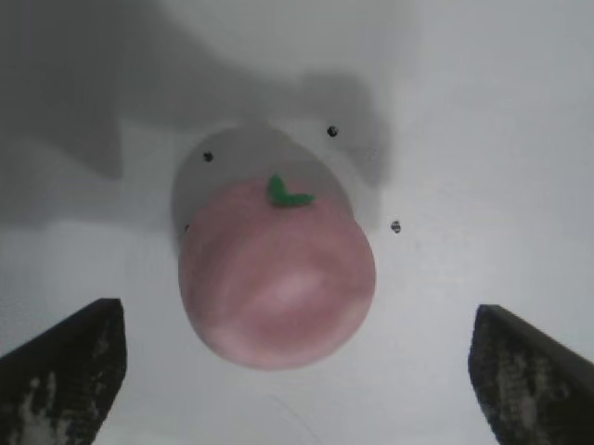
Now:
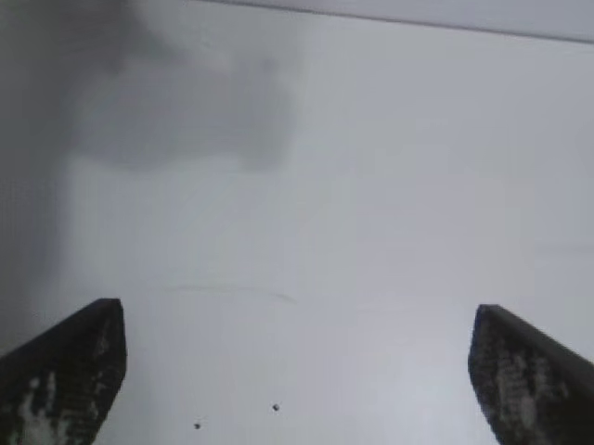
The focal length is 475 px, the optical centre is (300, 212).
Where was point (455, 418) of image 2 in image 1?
out of view
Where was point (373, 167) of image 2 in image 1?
out of view
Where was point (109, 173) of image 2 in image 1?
out of view
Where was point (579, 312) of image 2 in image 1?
out of view
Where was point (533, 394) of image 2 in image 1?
on the gripper
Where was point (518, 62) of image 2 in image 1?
out of view
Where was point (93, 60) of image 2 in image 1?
out of view
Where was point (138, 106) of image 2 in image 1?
out of view
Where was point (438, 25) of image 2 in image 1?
out of view
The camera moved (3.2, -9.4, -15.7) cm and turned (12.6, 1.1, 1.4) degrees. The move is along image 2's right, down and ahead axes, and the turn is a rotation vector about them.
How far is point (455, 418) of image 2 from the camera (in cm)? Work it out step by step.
Same point in image 1: out of view, so can't triangulate
Depth: about 30.7 cm
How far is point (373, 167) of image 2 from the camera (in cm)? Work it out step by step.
Same point in image 1: out of view, so can't triangulate
Depth: about 30.8 cm
